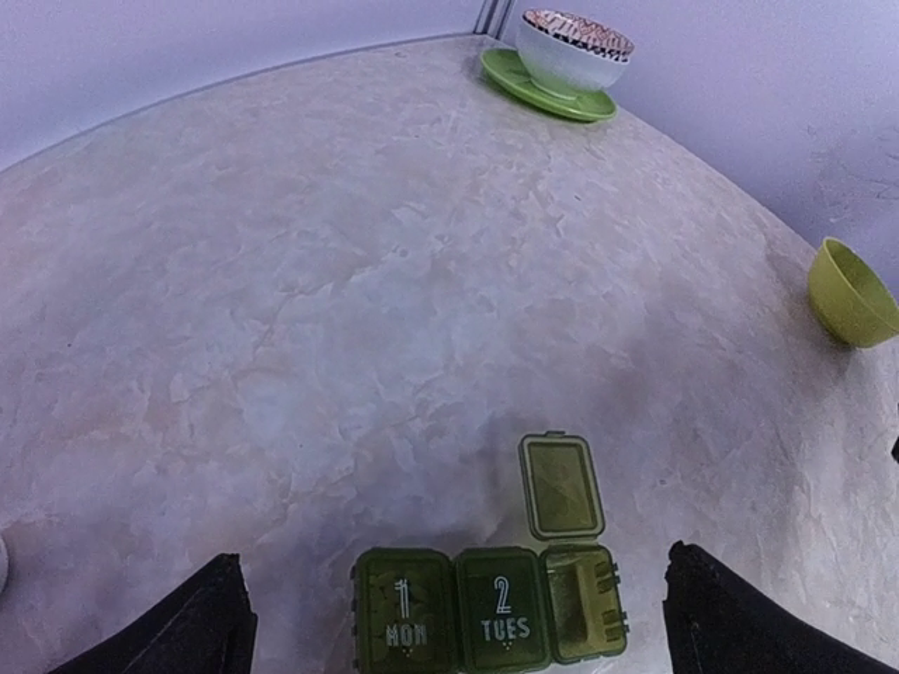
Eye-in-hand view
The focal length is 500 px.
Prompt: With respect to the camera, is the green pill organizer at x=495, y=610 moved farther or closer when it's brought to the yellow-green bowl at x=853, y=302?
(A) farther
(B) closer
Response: A

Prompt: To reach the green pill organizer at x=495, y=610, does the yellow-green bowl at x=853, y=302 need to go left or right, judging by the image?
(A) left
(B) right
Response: A

